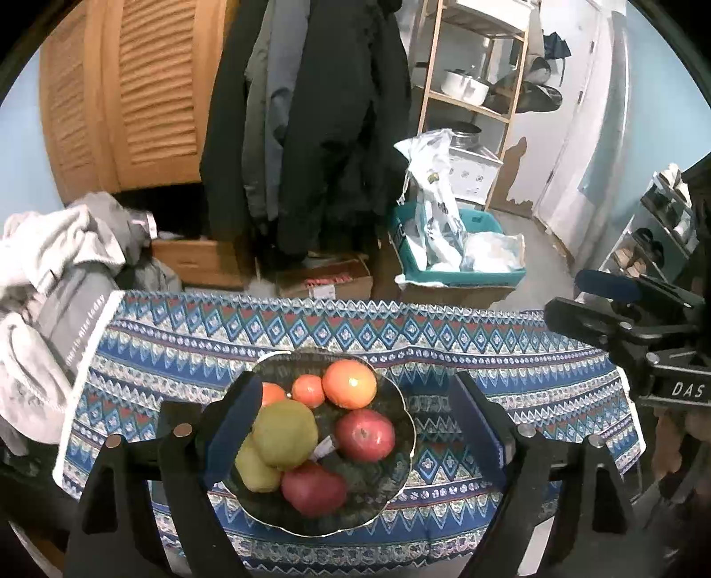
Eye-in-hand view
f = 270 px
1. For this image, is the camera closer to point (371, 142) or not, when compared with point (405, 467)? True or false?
False.
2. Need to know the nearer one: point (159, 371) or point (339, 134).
Point (159, 371).
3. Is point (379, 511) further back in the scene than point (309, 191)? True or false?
False.
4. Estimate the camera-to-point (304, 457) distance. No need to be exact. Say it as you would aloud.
Two hundred thirty-one millimetres.
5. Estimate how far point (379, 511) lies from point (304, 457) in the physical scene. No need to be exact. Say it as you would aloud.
One hundred three millimetres.
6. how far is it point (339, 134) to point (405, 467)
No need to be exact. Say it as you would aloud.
Five hundred forty-five millimetres.
